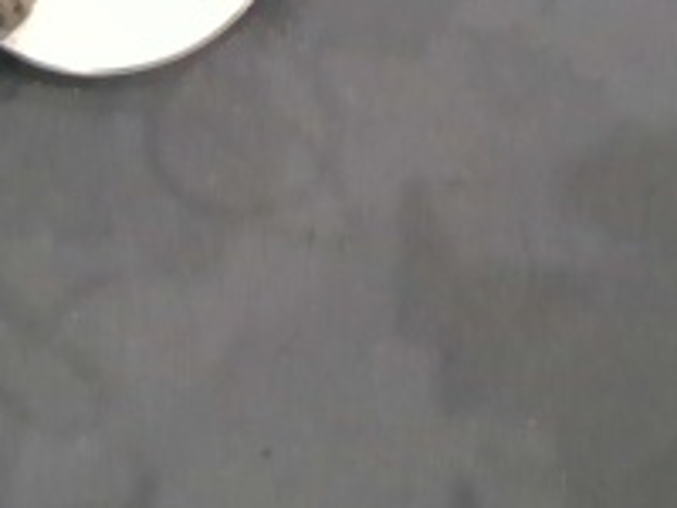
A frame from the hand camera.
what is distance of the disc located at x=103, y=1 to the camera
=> Around 40.6 centimetres
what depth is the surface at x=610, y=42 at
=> Around 41.3 centimetres
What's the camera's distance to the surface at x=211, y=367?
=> Around 38.0 centimetres
